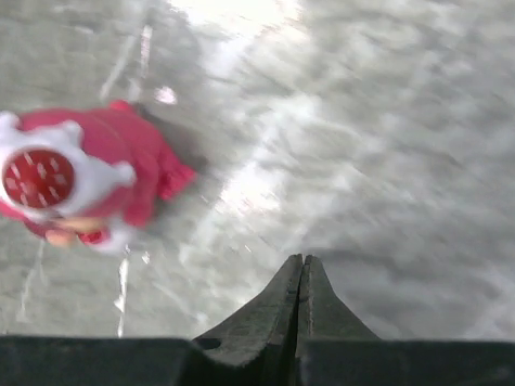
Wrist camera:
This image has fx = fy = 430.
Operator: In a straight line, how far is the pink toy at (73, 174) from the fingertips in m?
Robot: 0.079
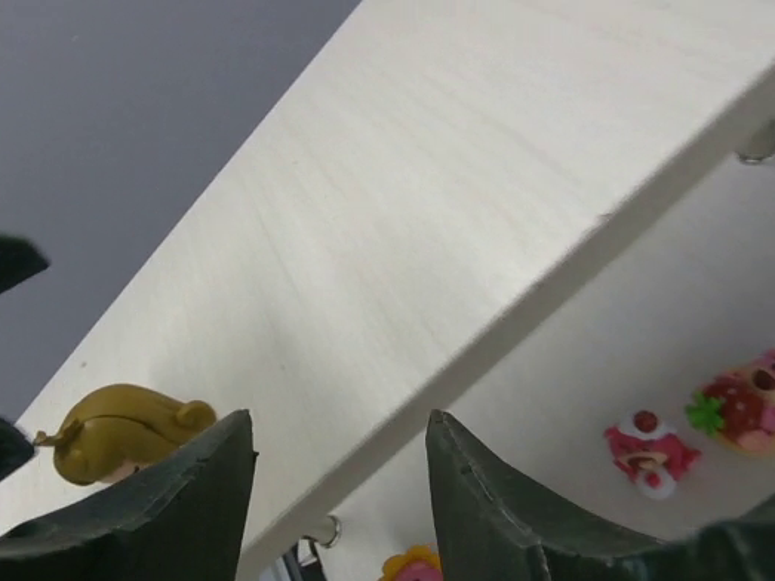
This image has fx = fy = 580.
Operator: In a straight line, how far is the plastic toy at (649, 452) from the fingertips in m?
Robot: 0.263
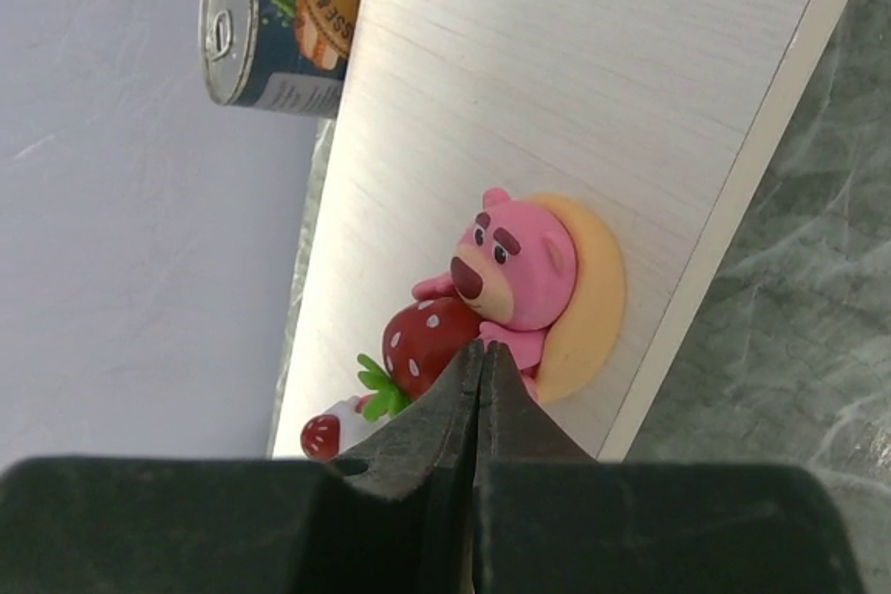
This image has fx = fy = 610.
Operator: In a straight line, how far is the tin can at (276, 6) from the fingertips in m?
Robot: 0.195
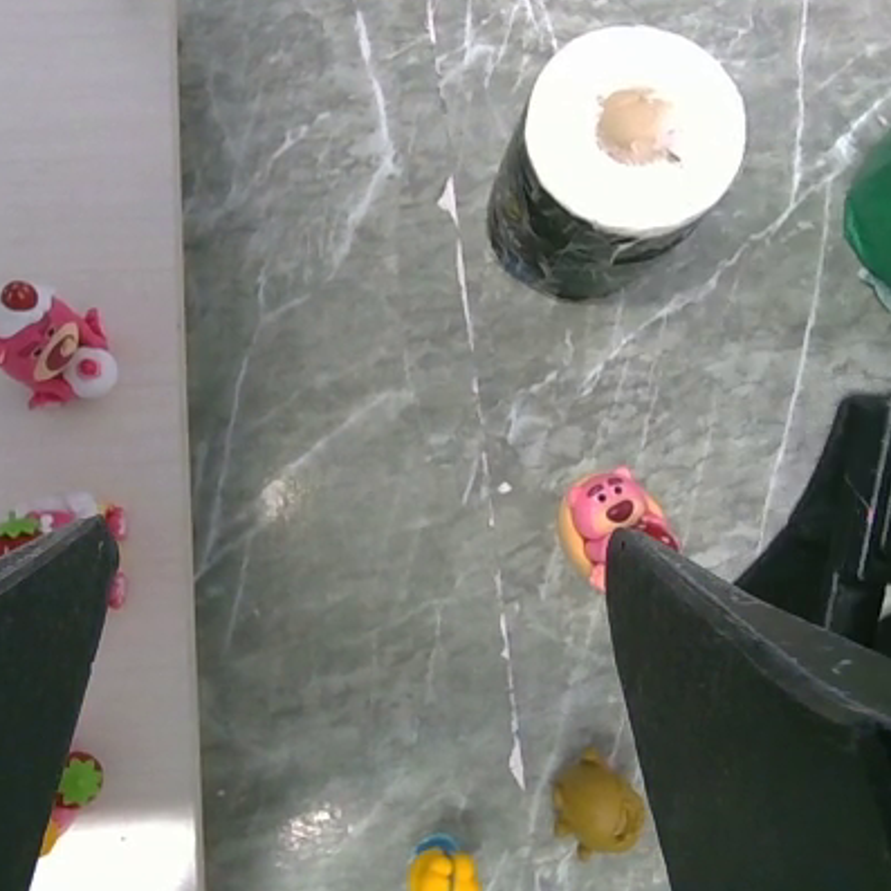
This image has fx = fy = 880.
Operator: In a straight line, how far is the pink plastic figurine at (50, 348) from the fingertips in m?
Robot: 0.255
